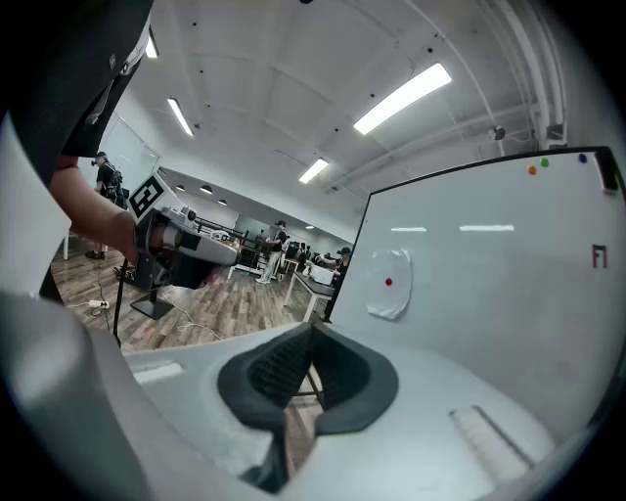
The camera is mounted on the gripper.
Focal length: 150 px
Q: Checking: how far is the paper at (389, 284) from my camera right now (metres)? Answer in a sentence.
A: The estimated depth of the paper at (389, 284) from the camera is 0.59m.
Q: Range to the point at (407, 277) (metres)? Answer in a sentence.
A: Seen from the camera, the point at (407, 277) lies at a depth of 0.53m.
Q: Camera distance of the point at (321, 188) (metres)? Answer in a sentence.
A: Relative to the camera, the point at (321, 188) sits at a depth of 4.67m.
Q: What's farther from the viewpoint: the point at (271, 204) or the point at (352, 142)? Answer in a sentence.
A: Checking the point at (271, 204) against the point at (352, 142), the farther from the camera turns out to be the point at (271, 204).
